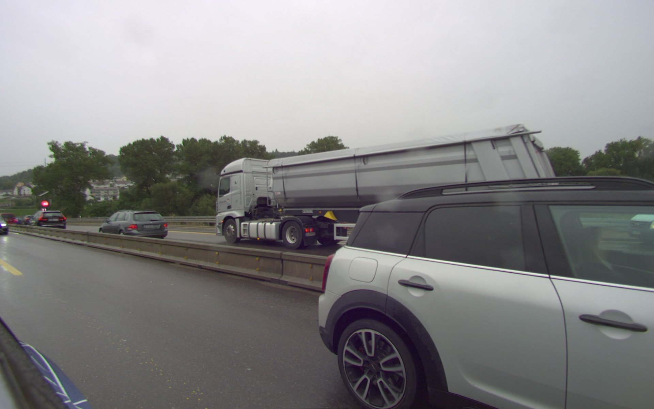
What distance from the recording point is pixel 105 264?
9364 mm

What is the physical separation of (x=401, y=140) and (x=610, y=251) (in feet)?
26.4

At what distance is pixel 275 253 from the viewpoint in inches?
496

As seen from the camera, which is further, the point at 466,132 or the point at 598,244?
the point at 466,132

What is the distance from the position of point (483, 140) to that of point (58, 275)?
10.4m

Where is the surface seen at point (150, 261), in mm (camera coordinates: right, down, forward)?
(-4990, 1652, 9874)

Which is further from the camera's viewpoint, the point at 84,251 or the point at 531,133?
the point at 84,251

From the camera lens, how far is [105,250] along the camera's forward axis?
12601 millimetres

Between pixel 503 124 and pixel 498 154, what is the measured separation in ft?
2.12

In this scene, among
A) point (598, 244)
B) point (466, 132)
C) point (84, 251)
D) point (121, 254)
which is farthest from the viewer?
point (84, 251)

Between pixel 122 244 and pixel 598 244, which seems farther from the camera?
pixel 122 244

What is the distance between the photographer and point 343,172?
10.7 m

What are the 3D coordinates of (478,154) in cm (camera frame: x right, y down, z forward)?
(372, -113, 806)

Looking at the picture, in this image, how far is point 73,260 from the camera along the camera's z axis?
10.3 metres

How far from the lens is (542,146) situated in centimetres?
709

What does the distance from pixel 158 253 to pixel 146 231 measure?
14.9 feet

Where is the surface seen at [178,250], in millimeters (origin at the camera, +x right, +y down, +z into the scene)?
(-3865, 1233, 9158)

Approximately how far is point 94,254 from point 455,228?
1308 cm

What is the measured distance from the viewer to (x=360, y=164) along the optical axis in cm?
1028

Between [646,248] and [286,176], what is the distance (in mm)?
10444

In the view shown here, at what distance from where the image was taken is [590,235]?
5.68ft

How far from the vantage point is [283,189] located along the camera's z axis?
12.8 metres

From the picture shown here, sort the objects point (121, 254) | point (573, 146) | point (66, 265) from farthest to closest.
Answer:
point (121, 254) > point (66, 265) > point (573, 146)
